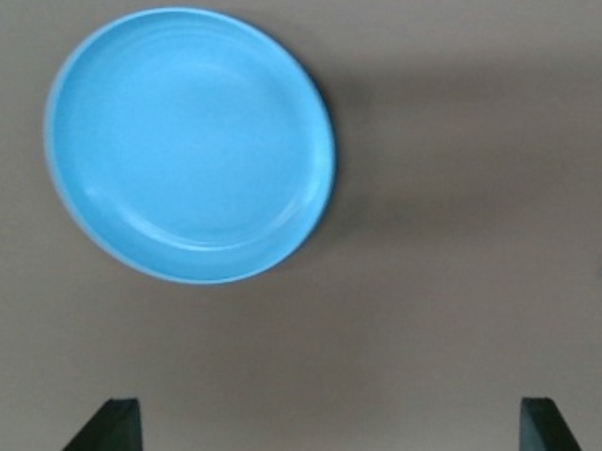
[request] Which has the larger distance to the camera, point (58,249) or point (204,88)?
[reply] My answer is point (58,249).
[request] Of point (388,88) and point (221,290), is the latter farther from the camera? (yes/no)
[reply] yes
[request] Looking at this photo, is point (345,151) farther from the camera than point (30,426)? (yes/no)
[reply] no
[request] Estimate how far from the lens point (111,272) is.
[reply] Maybe 519 millimetres.
